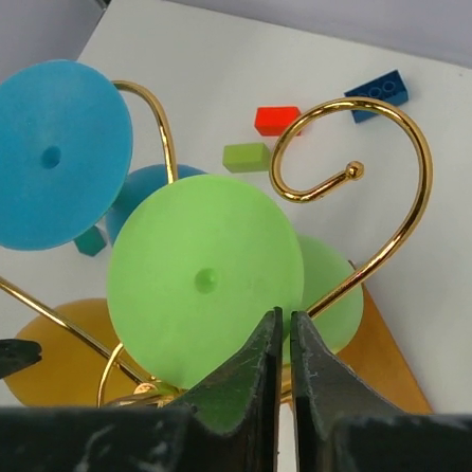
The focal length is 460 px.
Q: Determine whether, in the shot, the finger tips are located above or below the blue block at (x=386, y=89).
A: Below.
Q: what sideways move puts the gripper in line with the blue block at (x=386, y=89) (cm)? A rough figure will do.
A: Right 10 cm.
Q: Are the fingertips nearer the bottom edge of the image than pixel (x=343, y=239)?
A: Yes.
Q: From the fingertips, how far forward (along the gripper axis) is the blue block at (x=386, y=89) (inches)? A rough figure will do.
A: 15 in.
